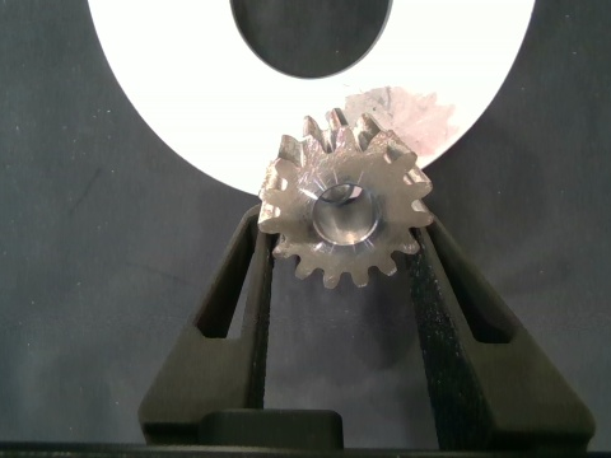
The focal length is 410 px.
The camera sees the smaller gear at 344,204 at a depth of 0.105 m.
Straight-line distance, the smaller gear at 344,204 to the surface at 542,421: 0.061 m.
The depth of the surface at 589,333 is 0.190 m.
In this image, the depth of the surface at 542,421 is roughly 0.064 m.
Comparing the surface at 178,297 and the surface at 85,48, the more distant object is the surface at 178,297.
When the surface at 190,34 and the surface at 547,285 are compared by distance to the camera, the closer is the surface at 190,34.
